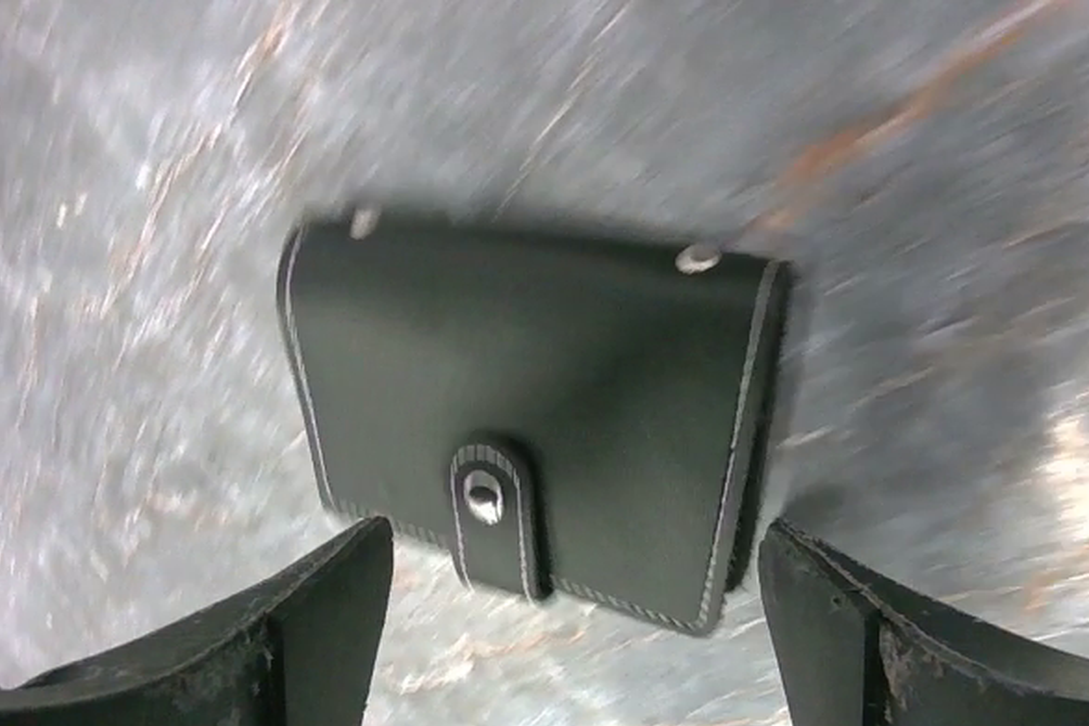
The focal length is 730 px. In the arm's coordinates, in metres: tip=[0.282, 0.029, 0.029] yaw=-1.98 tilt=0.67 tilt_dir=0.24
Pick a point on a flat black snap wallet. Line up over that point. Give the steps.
Flat black snap wallet: at (531, 437)
Spot straight below the gripper: (588, 517)
Offset right in the picture ≈ -0.013 m
Offset up in the picture ≈ 0.016 m
Picture right, in the arm's axes = (cos(yaw), sin(yaw)) = (cos(-1.98), sin(-1.98)) = (-0.398, -0.917)
Picture up, in the arm's axes = (-sin(yaw), cos(yaw)) = (0.917, -0.398)
Move = offset right * picture right + offset up * picture up = -0.013 * (-0.398, -0.917) + 0.016 * (0.917, -0.398) = (0.020, 0.006) m
New position = tip + move = (0.282, 0.029) + (0.020, 0.006) = (0.302, 0.035) m
Distance to move = sqrt(0.020^2 + 0.006^2) = 0.021 m
Lined up before the move (within 0.02 m)? 0.021 >= 0.02, so no
